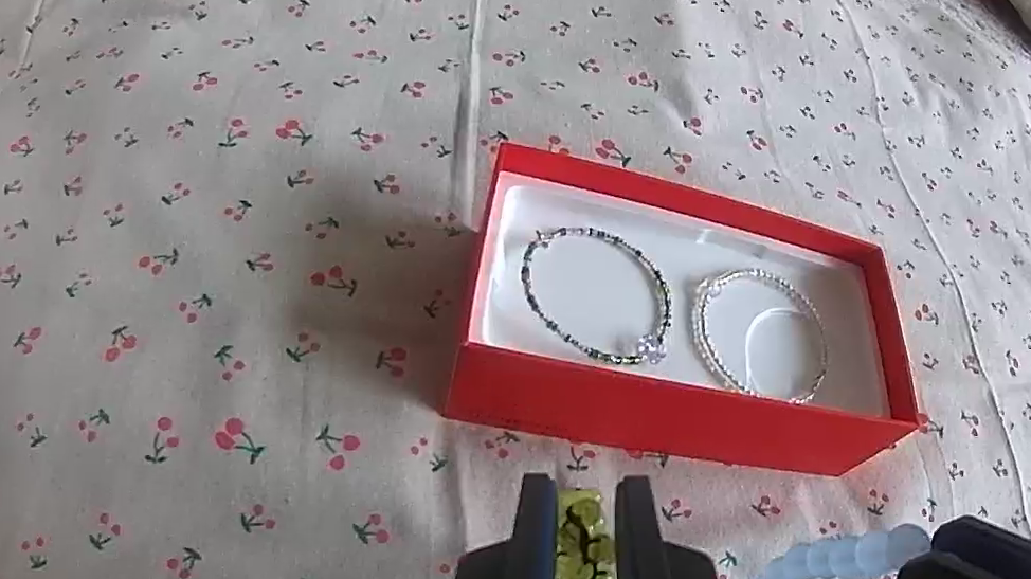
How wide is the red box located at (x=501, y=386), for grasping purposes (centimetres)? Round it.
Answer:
About 11 centimetres across.
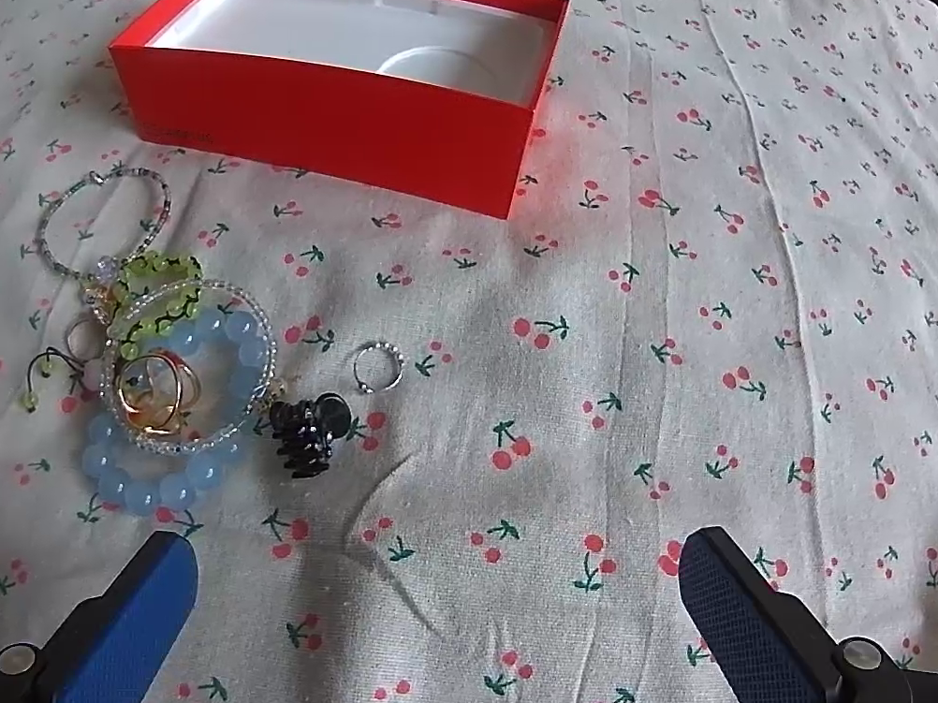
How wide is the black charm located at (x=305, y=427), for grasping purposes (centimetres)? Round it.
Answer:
About 2 centimetres across.
